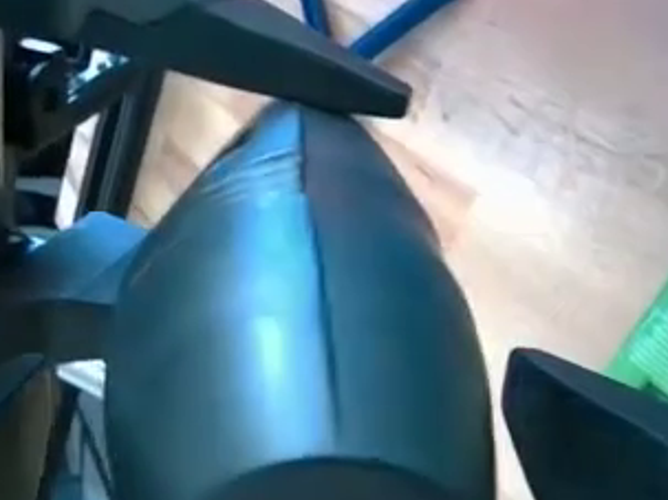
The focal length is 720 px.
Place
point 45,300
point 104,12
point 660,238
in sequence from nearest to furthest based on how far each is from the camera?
point 104,12, point 45,300, point 660,238

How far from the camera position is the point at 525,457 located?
10.6 centimetres

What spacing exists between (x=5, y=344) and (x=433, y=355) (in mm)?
92

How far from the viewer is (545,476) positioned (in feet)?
0.330

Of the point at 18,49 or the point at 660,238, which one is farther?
the point at 660,238

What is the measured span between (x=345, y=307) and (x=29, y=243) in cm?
10.8

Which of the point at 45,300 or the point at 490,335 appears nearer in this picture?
the point at 45,300

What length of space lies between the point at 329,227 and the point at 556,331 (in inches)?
7.69

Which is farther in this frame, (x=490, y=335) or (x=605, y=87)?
(x=490, y=335)

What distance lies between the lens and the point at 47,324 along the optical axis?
0.437ft

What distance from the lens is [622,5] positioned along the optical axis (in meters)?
0.254

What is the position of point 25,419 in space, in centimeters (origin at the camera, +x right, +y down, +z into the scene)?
(-4.1, 2.3, 9.1)

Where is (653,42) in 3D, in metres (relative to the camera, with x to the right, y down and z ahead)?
(0.099, -0.065, 0.245)

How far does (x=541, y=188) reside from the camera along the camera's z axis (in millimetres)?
272

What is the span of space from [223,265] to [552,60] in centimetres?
22.4

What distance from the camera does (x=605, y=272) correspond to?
0.250 metres

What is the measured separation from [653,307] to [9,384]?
0.588ft

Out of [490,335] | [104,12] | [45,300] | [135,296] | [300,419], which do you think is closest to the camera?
[300,419]

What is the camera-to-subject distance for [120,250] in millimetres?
155

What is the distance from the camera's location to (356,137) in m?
0.115

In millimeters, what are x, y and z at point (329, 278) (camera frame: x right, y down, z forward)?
(-1, 3, 78)

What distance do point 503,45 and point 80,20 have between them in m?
0.214

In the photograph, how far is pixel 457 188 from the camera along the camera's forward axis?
11.95 inches
